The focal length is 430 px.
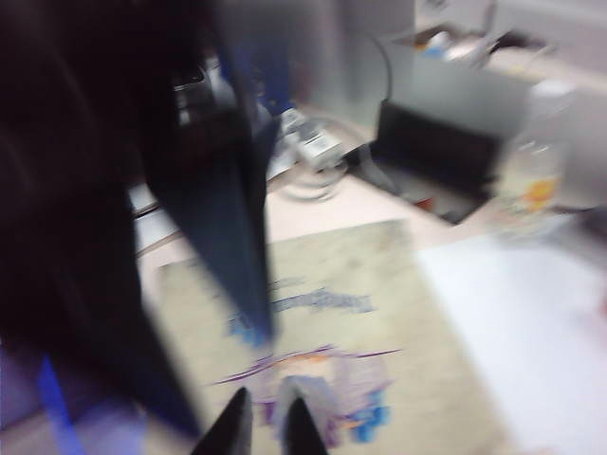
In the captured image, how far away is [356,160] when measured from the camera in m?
0.789

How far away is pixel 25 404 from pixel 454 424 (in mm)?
1273

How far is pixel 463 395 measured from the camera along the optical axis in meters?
0.419

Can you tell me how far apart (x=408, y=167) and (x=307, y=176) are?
17.9cm

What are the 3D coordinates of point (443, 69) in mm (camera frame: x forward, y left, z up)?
(690, -214, 250)

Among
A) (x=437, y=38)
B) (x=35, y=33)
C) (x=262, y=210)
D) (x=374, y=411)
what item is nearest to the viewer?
(x=35, y=33)

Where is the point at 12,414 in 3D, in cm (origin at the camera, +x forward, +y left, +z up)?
(120.2, 82.9, -52.8)

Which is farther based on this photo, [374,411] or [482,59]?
[482,59]

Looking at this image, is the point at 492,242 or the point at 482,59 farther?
the point at 482,59

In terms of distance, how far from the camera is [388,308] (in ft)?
1.675

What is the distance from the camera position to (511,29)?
0.749 metres

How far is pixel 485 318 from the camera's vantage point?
0.491 metres

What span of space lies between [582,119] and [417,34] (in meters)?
0.652

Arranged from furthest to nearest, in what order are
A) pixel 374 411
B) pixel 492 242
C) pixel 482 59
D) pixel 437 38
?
pixel 437 38 → pixel 482 59 → pixel 492 242 → pixel 374 411

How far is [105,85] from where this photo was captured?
11.4 cm

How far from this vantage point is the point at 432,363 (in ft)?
1.474

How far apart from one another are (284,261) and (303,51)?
561 millimetres

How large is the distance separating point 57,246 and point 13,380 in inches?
53.02

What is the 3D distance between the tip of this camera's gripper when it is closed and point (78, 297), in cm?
4.8

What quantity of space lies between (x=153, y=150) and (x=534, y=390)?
0.432 m

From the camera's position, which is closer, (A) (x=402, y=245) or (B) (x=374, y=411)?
(B) (x=374, y=411)

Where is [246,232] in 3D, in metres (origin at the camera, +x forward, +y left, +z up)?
(0.166, 0.024, -0.003)

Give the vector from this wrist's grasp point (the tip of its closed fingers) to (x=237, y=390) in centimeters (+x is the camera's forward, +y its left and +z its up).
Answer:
(34.3, 6.3, -12.9)

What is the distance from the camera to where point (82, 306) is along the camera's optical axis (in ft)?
0.322

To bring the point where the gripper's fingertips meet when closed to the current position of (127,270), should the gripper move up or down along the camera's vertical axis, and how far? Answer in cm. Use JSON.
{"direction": "up", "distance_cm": 2.6}

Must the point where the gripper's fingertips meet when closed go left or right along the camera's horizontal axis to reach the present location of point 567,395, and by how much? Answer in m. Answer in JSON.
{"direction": "right", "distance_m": 0.255}

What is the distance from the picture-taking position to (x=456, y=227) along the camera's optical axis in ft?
2.043
